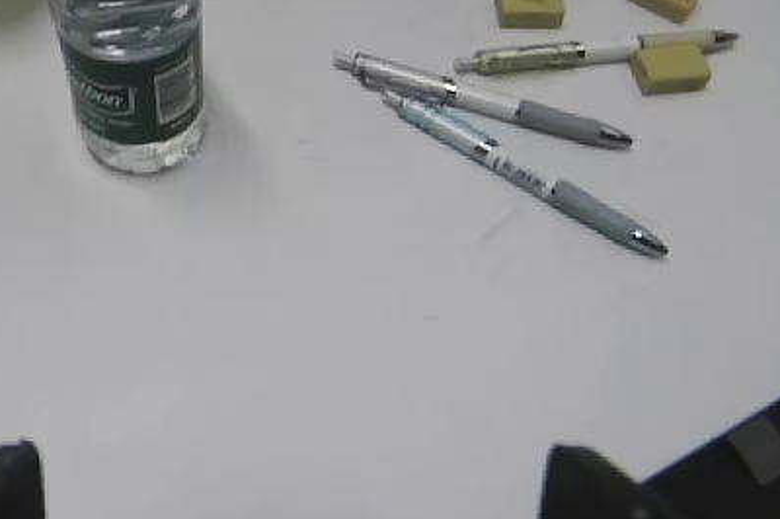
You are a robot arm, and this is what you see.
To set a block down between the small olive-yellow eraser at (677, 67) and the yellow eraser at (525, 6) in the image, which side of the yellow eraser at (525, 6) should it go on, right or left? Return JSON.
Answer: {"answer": "right"}
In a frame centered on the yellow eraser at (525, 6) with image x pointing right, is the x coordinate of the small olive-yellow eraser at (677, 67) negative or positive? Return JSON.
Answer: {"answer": "positive"}
